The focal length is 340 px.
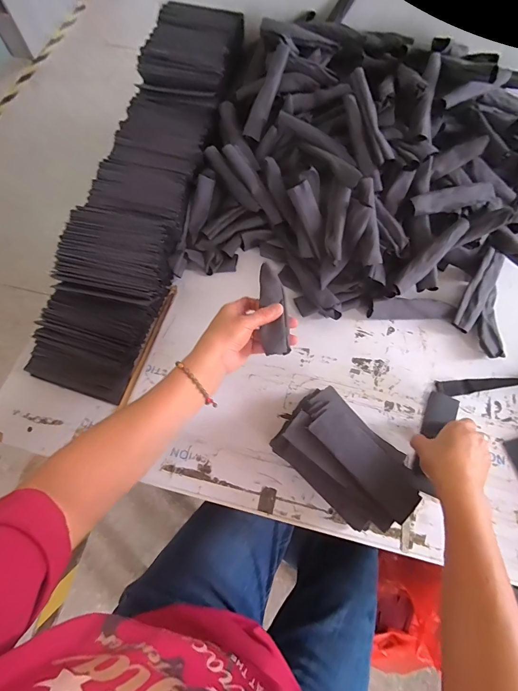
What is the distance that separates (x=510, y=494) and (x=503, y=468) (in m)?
0.036

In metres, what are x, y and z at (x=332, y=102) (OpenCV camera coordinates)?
(0.129, -0.426, 0.601)

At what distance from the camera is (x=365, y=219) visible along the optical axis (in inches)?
20.69

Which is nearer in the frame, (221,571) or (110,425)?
(110,425)

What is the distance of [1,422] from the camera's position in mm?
519

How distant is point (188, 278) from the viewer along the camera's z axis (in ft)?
1.980

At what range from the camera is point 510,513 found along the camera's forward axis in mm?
476

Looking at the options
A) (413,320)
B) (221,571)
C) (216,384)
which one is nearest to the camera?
(216,384)

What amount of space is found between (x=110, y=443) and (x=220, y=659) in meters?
0.226

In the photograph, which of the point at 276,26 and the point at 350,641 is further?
the point at 276,26

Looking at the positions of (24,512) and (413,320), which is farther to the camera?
(413,320)

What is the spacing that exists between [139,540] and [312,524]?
977 millimetres

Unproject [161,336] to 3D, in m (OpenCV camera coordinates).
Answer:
(-0.162, -0.015, 0.569)

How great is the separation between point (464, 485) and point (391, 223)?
1.289ft

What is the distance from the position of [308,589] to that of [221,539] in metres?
0.218

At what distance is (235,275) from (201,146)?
24.2cm

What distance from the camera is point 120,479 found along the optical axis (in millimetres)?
357

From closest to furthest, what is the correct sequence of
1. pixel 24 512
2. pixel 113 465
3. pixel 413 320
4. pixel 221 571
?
pixel 24 512, pixel 113 465, pixel 221 571, pixel 413 320

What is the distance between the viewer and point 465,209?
59.8cm

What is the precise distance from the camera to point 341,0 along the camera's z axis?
24.33 inches

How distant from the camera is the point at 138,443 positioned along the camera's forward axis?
1.206 ft

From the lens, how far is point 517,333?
23.10 inches

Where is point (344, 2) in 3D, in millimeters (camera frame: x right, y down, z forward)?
(154, -618, 618)
